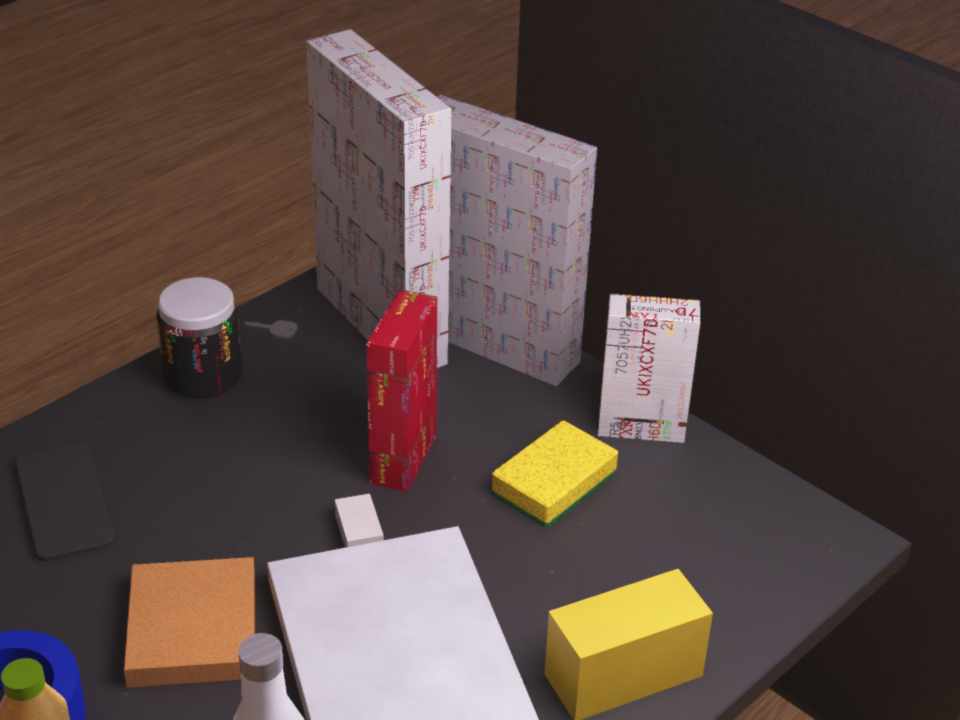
**So how far away from us is the spot at <151, 121> in this picture in metres?**
About 3.38m from the camera.

**So how far away from us is the box at <188, 621> in this picture in metres?**
About 1.42m from the camera.

**So how far away from us is the block at <627, 644> in this picture in metres?**
About 1.34m from the camera.

**So how far away from us is the key at <277, 328> in this picture in metres?**
About 1.79m from the camera.

**So how far away from us is the spot at <297, 10> in this picture in metres?**
About 3.81m from the camera.

**So how far away from us is the spot at <547, 118> in this picture in metres?**
About 2.03m from the camera.

